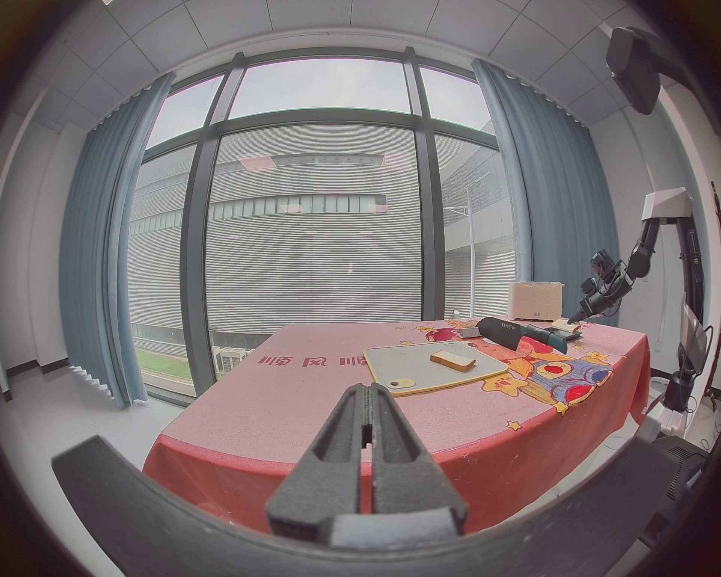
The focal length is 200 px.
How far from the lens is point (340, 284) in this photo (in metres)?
1.16

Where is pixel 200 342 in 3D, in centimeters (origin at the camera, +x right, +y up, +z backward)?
(-101.3, -35.1, -100.8)

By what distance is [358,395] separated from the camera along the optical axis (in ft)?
0.26

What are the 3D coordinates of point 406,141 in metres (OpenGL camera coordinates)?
(0.322, 1.014, -1.144)

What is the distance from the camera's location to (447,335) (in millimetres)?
551

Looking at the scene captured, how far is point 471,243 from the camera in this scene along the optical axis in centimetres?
119.7

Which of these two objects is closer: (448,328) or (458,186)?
(448,328)

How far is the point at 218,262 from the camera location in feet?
3.59

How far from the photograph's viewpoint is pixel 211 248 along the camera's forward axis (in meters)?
1.09

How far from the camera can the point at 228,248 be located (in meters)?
1.09

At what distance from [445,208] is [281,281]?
1.14m

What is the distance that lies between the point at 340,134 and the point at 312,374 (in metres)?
1.41

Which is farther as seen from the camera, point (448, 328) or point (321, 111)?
point (321, 111)

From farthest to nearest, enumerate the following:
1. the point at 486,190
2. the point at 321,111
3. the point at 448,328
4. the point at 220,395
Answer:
the point at 486,190 → the point at 321,111 → the point at 448,328 → the point at 220,395

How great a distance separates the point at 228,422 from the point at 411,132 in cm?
167.7

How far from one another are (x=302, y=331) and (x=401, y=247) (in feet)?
2.69

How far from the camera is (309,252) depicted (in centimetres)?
113.7

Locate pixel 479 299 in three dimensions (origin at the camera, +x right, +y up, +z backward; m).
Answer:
(0.822, -0.082, -1.222)

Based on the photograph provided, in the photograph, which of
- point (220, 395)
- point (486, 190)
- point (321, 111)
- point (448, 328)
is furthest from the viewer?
point (486, 190)

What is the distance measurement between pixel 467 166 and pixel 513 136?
423 mm

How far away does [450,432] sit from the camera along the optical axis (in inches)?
6.96

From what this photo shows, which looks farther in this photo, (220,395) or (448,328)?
(448,328)

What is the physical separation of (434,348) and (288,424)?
1.184ft
